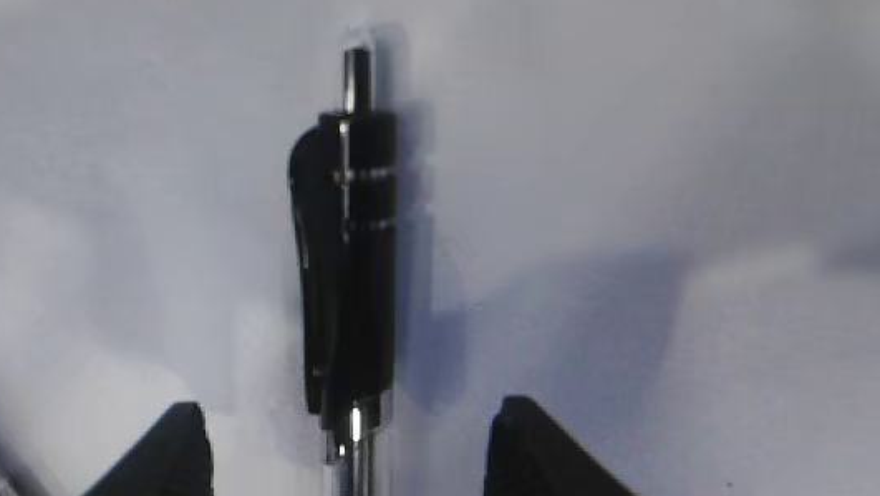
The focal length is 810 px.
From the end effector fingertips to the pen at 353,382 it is 7 millimetres.
